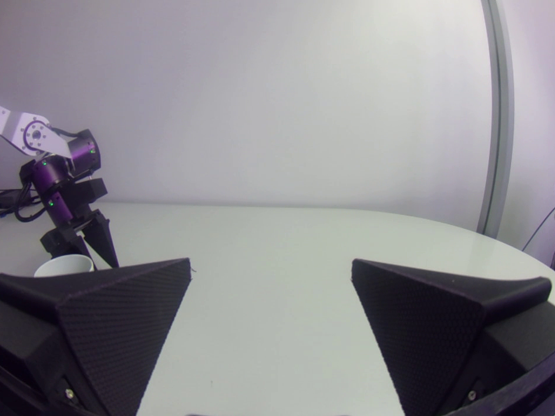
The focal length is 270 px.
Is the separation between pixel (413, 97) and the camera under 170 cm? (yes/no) Yes
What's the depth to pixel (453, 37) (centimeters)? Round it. 60
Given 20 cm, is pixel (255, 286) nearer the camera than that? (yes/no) No
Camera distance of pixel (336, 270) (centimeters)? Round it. 45
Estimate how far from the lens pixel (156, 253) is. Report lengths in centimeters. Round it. 50
